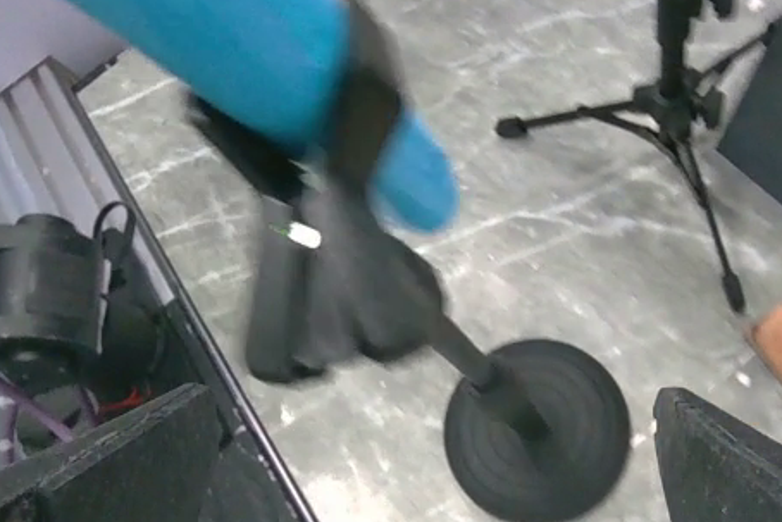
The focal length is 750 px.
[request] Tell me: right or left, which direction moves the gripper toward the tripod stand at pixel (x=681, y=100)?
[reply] right
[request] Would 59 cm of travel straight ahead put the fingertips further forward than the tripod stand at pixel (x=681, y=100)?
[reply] yep
